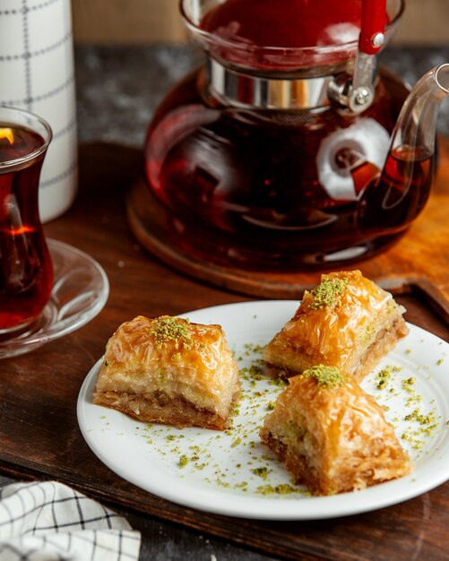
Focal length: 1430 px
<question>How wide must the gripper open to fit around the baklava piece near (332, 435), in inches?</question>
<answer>1.6 inches.</answer>
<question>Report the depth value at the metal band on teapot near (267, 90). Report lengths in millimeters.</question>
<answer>633 millimeters.</answer>
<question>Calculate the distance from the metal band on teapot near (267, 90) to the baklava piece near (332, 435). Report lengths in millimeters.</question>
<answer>183 millimeters.</answer>
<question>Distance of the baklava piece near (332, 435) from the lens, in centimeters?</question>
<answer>51.7 centimeters.</answer>
